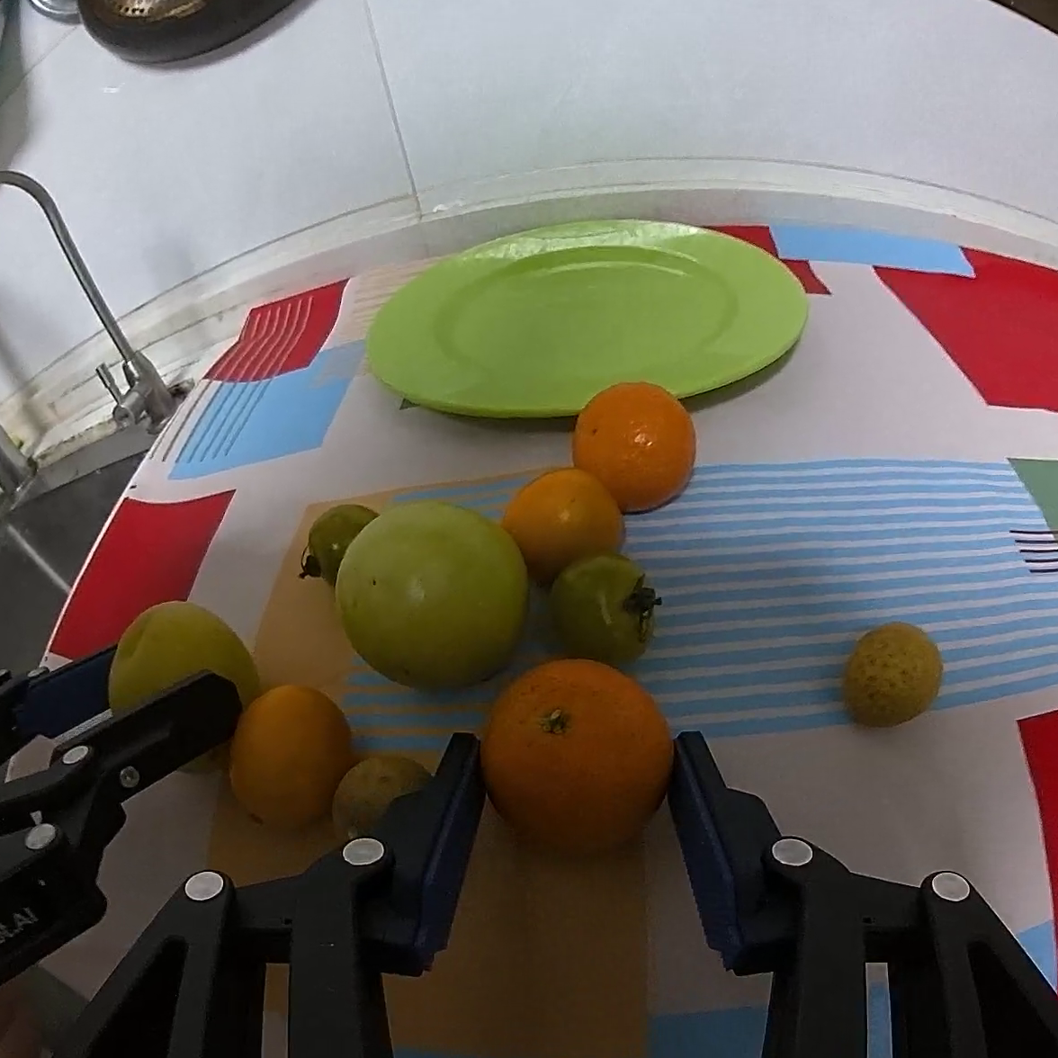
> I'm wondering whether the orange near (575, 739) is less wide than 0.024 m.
No
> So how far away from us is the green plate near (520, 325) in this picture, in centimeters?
It's 25.7 cm away.
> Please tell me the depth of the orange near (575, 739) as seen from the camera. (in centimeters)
10.0 cm, roughly.
